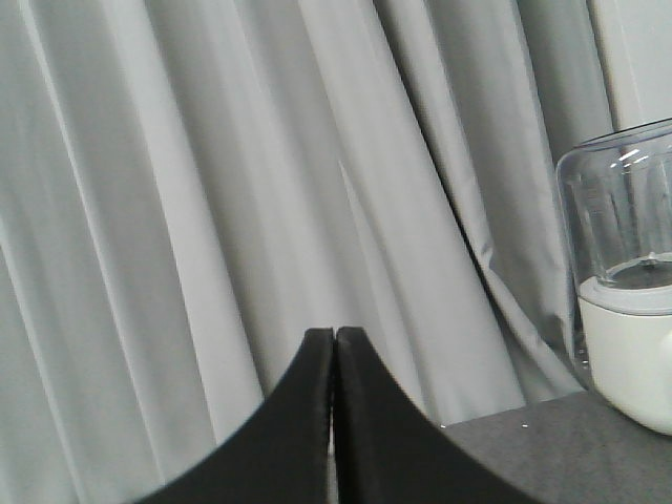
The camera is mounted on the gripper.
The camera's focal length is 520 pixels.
How far away does the spot at (478, 214) sit from the point where this was shot? (Unit: m) Roughly is fine. Digits only.
0.79

How far away does the spot at (629, 298) sit from the point where this was shot? (Unit: m) Roughly is fine. Digits only.
0.61

How far away does the spot at (90, 429) sit from the point where this was shot? (Unit: m) Roughly is fine. Digits only.
0.83

How far away does the spot at (513, 93) sit from the point where this was shot? (Unit: m) Roughly is fine. Digits only.
0.79

How far away does the spot at (366, 109) sit from the point where this was shot? (Unit: m) Roughly is fine. Digits only.
0.77

How far away does the spot at (26, 248) sit from the point where this was shot? (Unit: m) Roughly is fine. Digits only.
0.79

